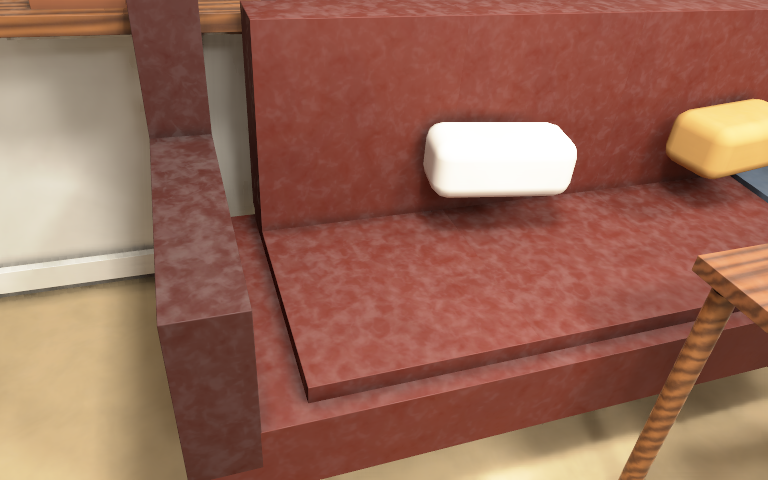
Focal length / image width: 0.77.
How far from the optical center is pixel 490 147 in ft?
5.37

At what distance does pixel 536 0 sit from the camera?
179.5 centimetres

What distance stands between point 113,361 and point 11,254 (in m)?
0.56

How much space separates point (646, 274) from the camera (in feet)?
5.66

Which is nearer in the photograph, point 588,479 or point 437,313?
point 437,313

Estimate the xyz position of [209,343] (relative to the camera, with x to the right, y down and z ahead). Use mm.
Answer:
(-312, 185, 1072)

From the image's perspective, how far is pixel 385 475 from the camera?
1.69m

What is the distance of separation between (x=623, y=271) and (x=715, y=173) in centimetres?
47.3

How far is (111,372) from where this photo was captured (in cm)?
192.4

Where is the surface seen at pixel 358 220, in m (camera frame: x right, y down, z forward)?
(-0.079, -0.060, 1.857)

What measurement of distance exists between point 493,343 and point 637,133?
1033 millimetres

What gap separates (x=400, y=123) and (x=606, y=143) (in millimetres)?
760

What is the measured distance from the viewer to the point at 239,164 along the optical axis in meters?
2.18

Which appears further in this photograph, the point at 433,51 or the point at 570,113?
the point at 570,113

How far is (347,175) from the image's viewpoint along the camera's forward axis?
5.768ft

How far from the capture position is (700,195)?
2142 mm

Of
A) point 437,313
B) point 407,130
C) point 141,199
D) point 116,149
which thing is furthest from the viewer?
point 141,199

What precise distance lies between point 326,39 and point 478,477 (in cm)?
126.4

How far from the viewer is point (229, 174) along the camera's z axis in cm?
219.1

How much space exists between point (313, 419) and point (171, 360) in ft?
1.19

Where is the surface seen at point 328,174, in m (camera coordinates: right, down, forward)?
(-0.161, -0.190, 1.736)

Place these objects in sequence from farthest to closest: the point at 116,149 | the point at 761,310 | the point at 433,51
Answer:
the point at 116,149, the point at 433,51, the point at 761,310

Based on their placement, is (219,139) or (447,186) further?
(219,139)
